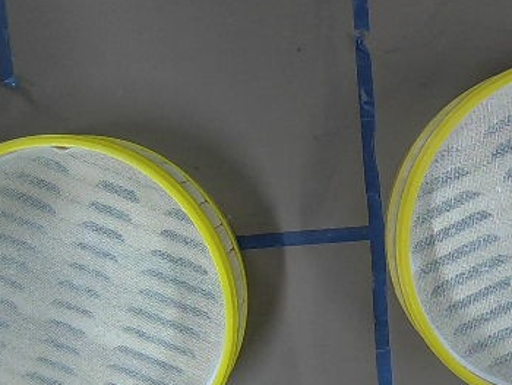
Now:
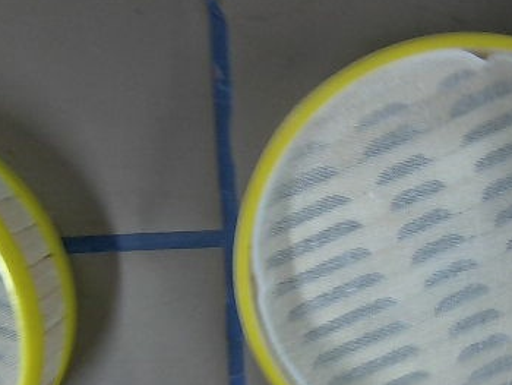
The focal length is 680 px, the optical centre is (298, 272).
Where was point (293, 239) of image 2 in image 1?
[435, 227]
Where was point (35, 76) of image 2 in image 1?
[219, 107]
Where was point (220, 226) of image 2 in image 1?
[368, 222]
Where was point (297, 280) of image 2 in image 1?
[439, 262]
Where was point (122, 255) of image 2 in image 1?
[286, 249]
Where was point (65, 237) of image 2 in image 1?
[239, 236]
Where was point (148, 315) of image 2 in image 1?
[308, 299]
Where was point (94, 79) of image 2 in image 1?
[266, 107]
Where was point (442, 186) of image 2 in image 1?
out of view
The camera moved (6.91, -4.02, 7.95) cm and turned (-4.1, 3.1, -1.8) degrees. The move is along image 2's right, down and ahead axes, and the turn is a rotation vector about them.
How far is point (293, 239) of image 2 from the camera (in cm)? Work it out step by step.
In image 1: (435, 227)
Lens distortion: small
Without the rotation = (435, 227) rotated by (4.1, -3.1, 1.8) degrees = (400, 182)
Shift in x = 400 - 293 = 107 px
Pixels from centre = 400 - 298 = 102 px
Depth = (focal length × move right - pixels from centre × move ahead) / shift = (680 × 6.91 - 102 × 7.95) / 107 = (4698.8 - 810.9) / 107 = 3887.9 / 107 = 36.3 cm
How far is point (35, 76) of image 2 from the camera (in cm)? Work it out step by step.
In image 1: (219, 107)
Lens distortion: small
Without the rotation = (219, 107) rotated by (4.1, -3.1, 1.8) degrees = (186, 50)
Shift in x = 186 - 35 = 151 px
Pixels from centre = 186 - 298 = -112 px
Depth = (focal length × move right - pixels from centre × move ahead) / shift = (680 × 6.91 - (-112) × 7.95) / 151 = (4698.8 - (-890.4)) / 151 = 5589.2 / 151 = 37.0 cm
